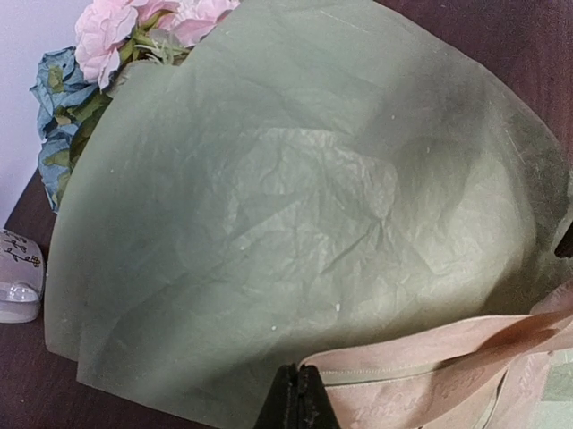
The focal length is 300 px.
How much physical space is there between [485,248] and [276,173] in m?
0.10

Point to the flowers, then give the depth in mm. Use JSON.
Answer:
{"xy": [117, 37], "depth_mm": 123}

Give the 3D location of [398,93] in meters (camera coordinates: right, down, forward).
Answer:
(0.049, -0.061, 0.127)

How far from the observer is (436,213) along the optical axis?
0.12 m

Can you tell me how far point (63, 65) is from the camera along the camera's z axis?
15.8 cm

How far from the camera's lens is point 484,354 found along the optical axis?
0.11 metres

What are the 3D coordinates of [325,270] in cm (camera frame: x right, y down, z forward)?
(1.2, 1.7, 11.2)

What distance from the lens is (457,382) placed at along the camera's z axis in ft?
0.36

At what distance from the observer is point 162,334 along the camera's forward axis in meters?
0.10

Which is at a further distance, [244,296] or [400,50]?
[400,50]

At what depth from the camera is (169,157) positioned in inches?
4.19

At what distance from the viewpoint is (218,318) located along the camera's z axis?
102 millimetres

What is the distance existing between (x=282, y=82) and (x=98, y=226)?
9.3 centimetres

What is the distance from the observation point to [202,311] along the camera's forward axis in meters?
0.10

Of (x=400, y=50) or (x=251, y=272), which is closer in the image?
(x=251, y=272)

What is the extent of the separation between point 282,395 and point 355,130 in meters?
0.10

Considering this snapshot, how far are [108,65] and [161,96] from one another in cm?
6.4
